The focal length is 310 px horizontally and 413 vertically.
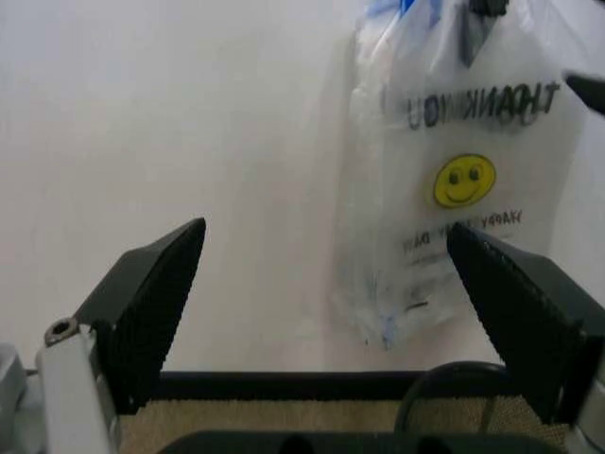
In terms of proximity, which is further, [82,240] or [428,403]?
[428,403]

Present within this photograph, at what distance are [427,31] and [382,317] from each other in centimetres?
28.9

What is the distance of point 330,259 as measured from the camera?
0.53m

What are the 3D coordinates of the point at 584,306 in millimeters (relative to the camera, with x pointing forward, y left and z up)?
(78, -72, -15)

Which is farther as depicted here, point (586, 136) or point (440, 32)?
point (586, 136)

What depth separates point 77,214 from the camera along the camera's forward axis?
47.4cm

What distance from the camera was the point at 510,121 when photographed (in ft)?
1.45

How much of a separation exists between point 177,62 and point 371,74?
0.853 feet

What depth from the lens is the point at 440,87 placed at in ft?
1.32

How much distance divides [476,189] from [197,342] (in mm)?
507

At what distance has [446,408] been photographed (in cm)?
62.0

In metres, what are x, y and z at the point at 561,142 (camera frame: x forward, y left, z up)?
(0.450, -0.383, 0.096)

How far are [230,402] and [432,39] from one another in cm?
56.4

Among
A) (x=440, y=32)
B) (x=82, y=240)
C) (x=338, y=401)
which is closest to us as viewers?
(x=440, y=32)

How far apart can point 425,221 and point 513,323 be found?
0.38 metres

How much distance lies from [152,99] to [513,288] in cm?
46.0

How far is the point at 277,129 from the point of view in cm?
45.5

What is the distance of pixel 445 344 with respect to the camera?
23.57 inches

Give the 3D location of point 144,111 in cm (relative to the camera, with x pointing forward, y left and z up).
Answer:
(43.5, 22.1, 12.6)

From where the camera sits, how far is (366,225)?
0.42m

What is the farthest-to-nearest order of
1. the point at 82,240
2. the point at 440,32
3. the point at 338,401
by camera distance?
the point at 338,401 → the point at 82,240 → the point at 440,32

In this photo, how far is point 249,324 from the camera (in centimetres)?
55.5
